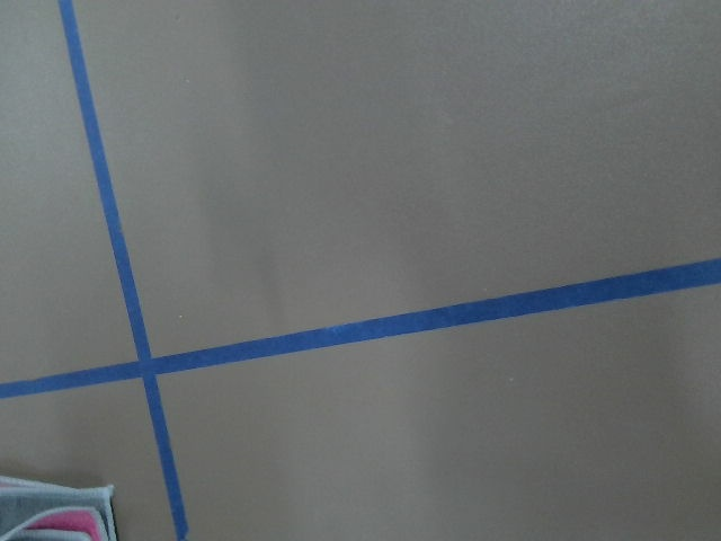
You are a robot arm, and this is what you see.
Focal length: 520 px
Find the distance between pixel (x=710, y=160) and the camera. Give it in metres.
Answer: 0.211 metres
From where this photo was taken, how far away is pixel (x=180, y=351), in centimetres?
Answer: 30.2 centimetres
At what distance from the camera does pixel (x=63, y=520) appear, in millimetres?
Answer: 335 millimetres
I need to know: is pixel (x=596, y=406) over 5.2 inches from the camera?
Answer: yes
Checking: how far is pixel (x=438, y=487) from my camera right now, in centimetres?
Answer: 25.8 centimetres
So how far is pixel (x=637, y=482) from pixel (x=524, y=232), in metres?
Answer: 0.121 metres
